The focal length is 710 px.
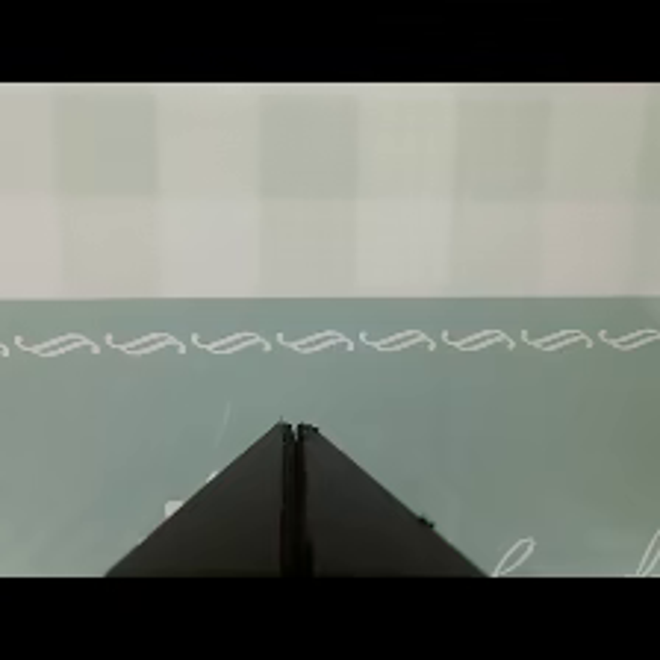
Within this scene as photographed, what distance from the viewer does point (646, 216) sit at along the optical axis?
0.301 meters

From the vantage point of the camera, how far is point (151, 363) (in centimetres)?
29.4

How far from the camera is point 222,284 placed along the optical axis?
290 millimetres

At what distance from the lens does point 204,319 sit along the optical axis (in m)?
0.293

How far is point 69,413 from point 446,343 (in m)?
0.162

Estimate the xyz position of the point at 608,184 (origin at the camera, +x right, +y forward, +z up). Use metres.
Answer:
(0.126, 0.297, 0.066)

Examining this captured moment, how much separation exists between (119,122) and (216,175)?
0.042 metres

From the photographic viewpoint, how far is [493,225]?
0.970ft

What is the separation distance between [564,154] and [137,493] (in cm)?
22.9

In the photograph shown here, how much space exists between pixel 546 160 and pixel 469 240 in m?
0.045

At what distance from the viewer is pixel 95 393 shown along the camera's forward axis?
29.4 cm

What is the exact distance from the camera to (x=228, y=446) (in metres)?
0.303

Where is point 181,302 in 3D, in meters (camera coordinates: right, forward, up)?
(-0.052, 0.290, 0.016)

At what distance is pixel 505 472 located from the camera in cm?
31.7

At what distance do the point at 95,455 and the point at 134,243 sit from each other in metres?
0.091

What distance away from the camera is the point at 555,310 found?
30.6cm

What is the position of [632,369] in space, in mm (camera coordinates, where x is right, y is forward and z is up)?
(144, 314, -13)

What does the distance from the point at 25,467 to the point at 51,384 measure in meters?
0.038
